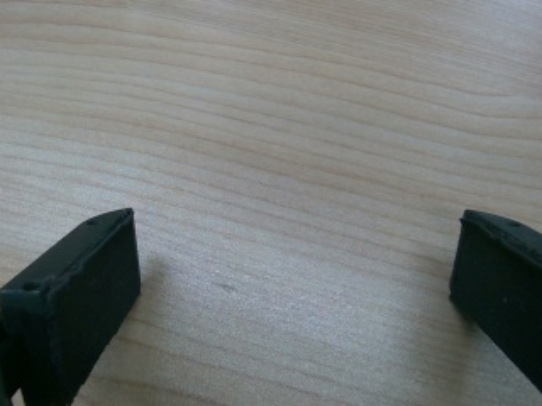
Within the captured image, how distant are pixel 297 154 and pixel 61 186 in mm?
80

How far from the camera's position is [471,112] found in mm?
137

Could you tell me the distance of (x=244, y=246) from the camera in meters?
0.112

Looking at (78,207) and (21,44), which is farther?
(21,44)

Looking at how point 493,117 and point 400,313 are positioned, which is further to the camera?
point 493,117

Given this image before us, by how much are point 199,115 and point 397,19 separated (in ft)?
0.317

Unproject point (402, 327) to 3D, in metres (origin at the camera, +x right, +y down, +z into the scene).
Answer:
(0.036, 0.035, 0.103)

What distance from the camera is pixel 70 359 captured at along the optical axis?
60 mm

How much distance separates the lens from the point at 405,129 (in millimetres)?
133

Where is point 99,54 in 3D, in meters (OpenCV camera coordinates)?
(-0.070, -0.060, 0.147)

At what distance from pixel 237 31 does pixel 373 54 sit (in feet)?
0.187

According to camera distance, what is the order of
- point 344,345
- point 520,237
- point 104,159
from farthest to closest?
point 104,159
point 344,345
point 520,237

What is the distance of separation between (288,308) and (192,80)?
0.093 meters

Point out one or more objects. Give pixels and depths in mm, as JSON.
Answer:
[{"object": "bare counter", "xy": [285, 127], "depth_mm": 132}]

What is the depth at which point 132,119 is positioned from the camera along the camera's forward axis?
0.133 m

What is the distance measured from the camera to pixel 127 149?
127 mm

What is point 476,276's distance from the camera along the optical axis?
8.2cm

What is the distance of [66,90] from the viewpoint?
13.8 centimetres
